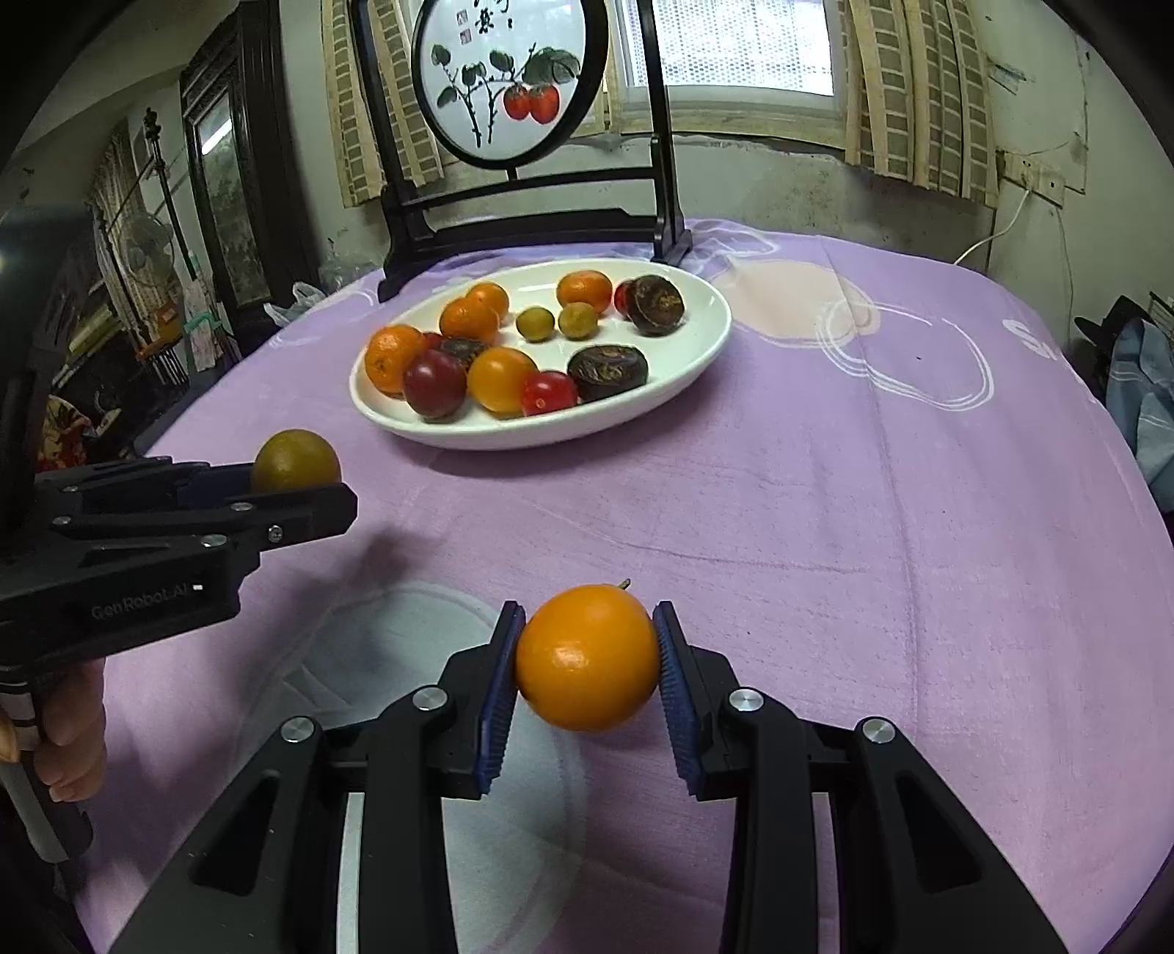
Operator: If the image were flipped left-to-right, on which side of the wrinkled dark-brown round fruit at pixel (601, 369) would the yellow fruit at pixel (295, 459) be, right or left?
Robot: Right.
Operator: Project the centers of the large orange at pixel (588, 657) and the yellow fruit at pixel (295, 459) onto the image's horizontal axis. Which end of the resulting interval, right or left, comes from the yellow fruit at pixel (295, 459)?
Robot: Left.
